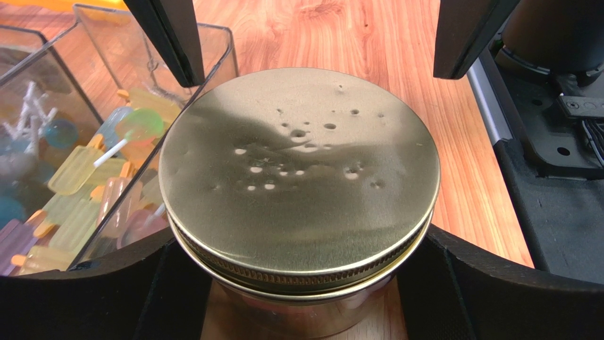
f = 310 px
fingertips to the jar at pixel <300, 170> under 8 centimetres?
Yep.

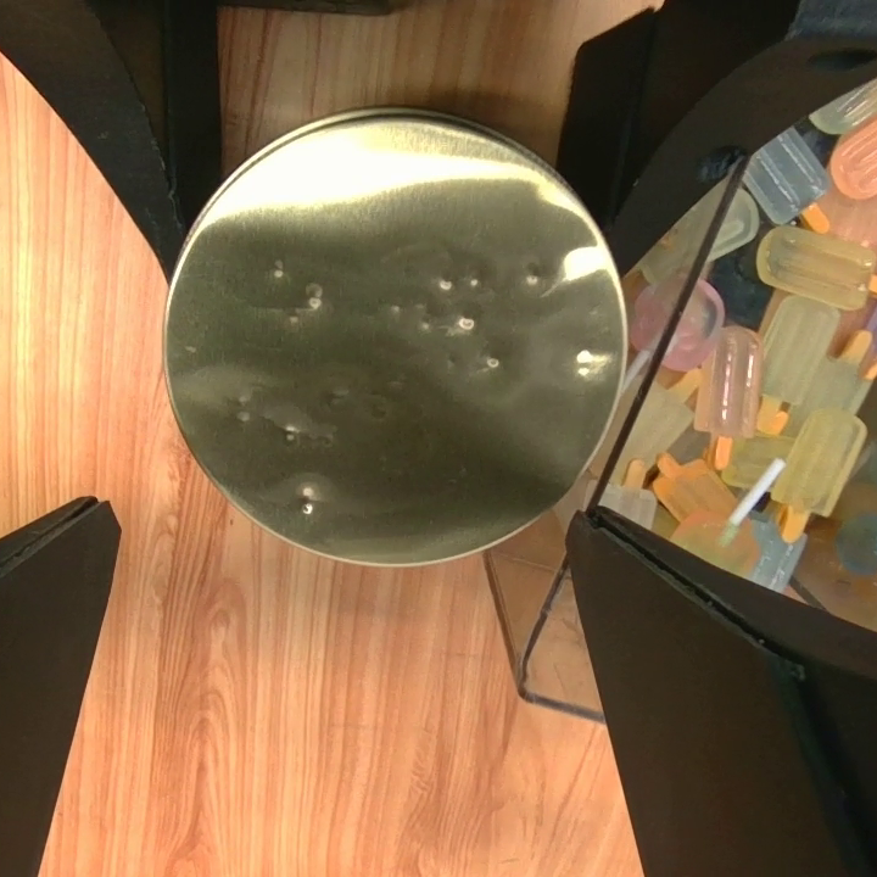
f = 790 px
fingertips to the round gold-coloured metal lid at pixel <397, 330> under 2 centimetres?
Nope.

